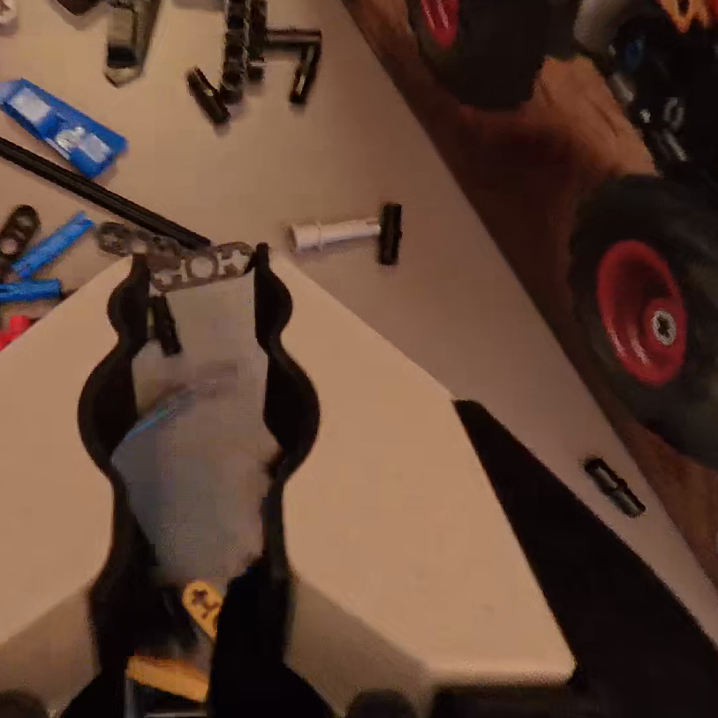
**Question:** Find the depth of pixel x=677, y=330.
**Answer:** It's 16.6 centimetres away.

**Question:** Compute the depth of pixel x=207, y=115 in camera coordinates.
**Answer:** It's roughly 18.8 centimetres from the lens.

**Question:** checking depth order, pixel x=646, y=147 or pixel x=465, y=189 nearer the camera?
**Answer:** Pixel x=646, y=147 is nearer the lens.

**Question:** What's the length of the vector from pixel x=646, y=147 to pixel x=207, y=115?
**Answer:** Around 10.6 centimetres, point to point.

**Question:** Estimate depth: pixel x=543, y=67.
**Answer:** I'd estimate 15.5 centimetres.

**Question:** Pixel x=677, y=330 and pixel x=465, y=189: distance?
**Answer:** Around 6.5 centimetres, point to point.

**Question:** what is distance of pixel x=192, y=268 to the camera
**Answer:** It's 14.7 centimetres away.

